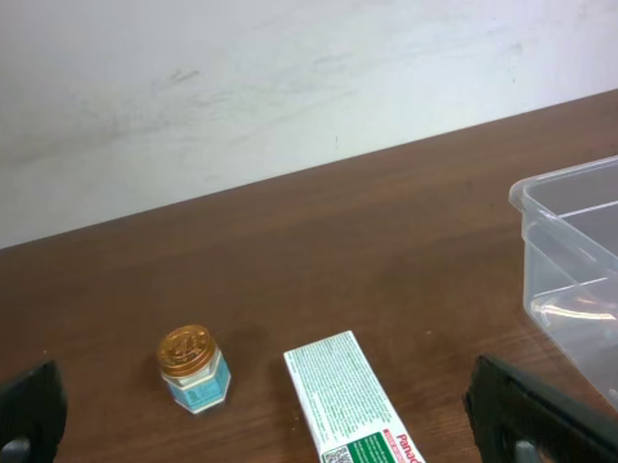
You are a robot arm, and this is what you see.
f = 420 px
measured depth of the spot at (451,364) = 0.29 metres.
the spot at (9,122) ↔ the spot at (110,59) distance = 0.16 metres.
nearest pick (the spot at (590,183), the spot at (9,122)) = The spot at (590,183).
